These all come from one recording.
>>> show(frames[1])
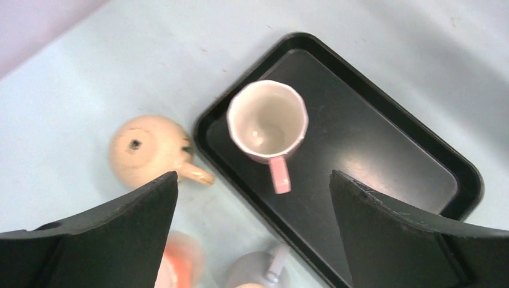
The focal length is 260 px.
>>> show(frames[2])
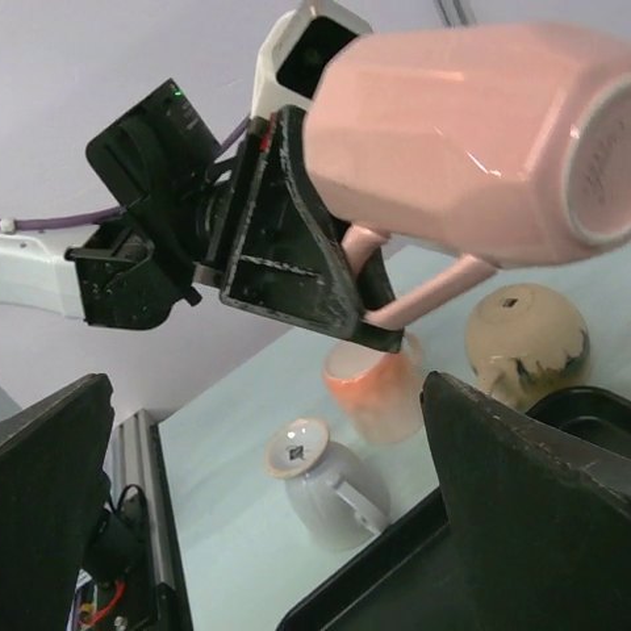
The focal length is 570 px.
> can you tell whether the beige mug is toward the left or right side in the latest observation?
right
